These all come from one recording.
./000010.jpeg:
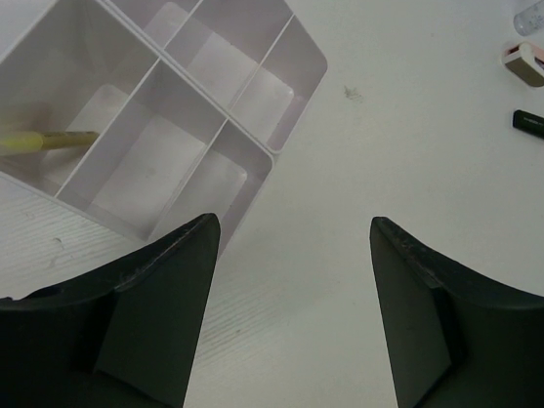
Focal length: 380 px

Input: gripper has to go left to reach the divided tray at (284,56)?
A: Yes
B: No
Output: A
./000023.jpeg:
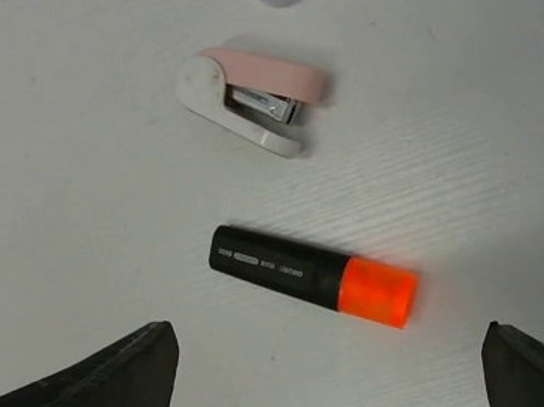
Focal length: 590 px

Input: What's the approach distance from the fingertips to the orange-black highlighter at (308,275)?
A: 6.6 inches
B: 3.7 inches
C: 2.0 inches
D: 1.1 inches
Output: B
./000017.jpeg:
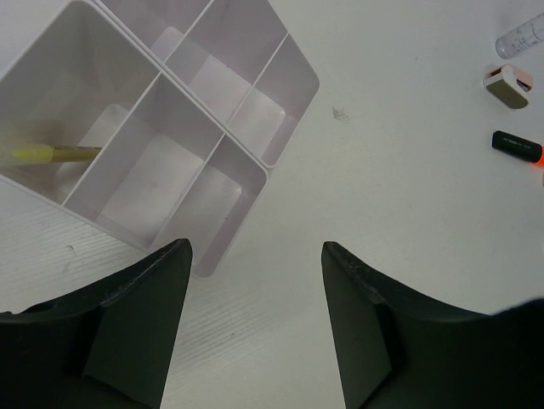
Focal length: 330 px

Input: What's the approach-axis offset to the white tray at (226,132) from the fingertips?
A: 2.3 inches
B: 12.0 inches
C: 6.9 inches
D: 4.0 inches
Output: D
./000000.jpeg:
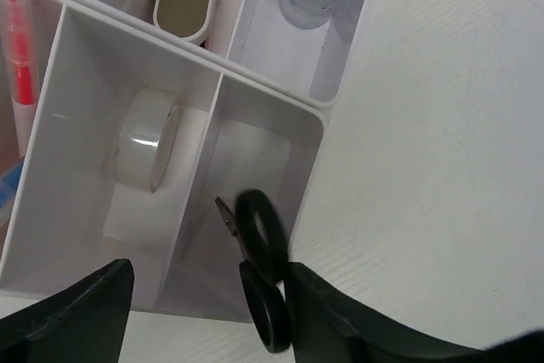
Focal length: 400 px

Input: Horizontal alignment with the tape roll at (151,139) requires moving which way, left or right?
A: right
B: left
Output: B
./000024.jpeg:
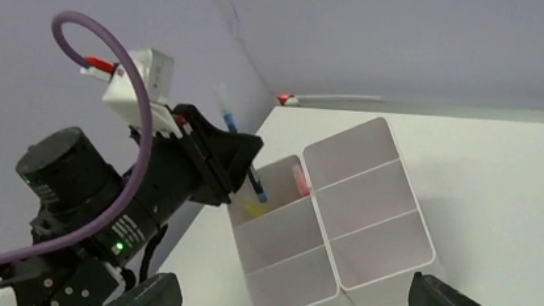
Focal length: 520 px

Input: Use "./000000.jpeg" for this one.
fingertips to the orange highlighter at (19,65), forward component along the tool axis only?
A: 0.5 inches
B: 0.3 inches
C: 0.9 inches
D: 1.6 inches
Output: D
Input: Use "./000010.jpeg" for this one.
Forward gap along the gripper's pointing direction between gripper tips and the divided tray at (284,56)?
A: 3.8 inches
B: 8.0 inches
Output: B
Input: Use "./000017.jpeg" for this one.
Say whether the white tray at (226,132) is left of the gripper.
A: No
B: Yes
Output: B
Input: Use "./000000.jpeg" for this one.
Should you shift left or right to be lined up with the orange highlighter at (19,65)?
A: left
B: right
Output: A
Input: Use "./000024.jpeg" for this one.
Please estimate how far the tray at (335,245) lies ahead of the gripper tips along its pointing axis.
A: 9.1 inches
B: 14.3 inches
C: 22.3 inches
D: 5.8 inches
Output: A
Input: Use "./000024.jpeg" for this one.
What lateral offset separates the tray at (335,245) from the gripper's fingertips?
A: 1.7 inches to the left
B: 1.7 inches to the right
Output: B
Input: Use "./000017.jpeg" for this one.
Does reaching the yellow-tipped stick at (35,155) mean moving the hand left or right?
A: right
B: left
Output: B
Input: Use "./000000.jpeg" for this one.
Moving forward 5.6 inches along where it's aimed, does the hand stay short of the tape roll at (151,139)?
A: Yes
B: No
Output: B
